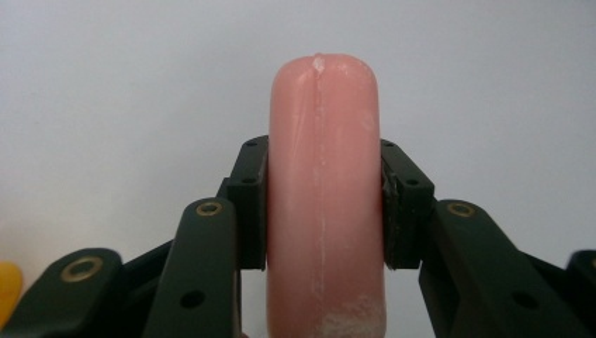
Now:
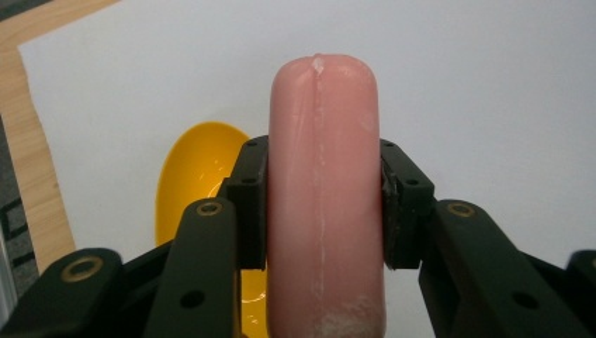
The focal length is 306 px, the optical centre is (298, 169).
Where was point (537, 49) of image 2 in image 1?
[326, 30]
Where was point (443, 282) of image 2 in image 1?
on the gripper
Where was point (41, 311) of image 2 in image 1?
on the gripper
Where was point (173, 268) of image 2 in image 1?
on the gripper
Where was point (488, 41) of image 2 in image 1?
[272, 31]
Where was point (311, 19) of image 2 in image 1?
[63, 47]
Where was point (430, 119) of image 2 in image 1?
[213, 139]
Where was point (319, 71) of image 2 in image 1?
moved
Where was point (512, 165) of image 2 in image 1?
hidden
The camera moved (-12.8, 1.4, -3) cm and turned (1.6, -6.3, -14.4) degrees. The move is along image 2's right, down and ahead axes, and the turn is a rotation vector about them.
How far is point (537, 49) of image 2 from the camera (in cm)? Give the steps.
Match in image 1: (326, 30)
Lens distortion: small
Without the rotation = (326, 30) rotated by (-1.6, 6.3, 14.4) degrees = (393, 53)
Parallax in x = 393 − 537 = -144 px
Pixels from centre = 393 − 298 = 95 px
Depth = (focal length × move right − pixels from centre × move ahead) ÷ parallax = (306 × (-12.8) − 95 × (-3)) ÷ (-144) = (-3916.8 − (-285)) ÷ (-144) = -3631.8 ÷ (-144) = 25.2 cm
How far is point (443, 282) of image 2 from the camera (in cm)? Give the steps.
Match in image 1: it moves with the camera, so can't triangulate
Estimated depth ≈ 6.8 cm
